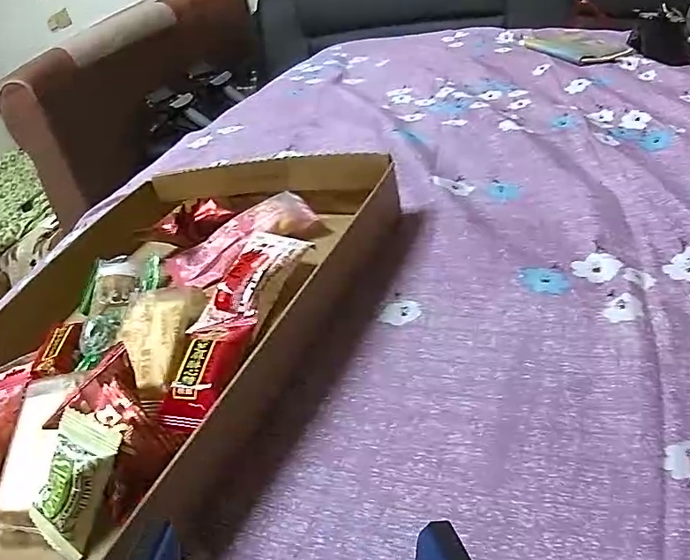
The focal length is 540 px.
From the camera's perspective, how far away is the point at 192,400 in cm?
21.2

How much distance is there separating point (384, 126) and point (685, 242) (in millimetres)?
267

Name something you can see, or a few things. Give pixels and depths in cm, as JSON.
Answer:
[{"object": "soft purple flowered cloth", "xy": [569, 311], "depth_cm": 22.9}]

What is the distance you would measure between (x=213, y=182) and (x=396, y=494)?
0.272 metres

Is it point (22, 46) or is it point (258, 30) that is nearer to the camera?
point (258, 30)

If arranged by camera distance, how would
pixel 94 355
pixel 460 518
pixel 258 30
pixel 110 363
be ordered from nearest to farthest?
1. pixel 460 518
2. pixel 110 363
3. pixel 94 355
4. pixel 258 30

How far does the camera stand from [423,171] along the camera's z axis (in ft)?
1.183

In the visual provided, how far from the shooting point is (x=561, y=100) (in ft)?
1.413

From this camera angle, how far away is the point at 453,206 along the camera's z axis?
319 millimetres

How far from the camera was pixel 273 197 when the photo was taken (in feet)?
1.110

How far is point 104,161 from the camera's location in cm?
137.3

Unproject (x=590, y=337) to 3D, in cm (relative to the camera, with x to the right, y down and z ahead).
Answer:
(10.5, 2.0, 21.4)

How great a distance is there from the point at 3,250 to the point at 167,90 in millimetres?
839

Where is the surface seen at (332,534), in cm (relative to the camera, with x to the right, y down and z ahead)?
(-0.3, 8.5, 16.8)

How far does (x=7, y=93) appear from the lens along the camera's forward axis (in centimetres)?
117.5

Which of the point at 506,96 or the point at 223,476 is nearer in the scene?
the point at 223,476

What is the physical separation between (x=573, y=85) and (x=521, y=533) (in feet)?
1.393

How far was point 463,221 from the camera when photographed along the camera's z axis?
1.000ft
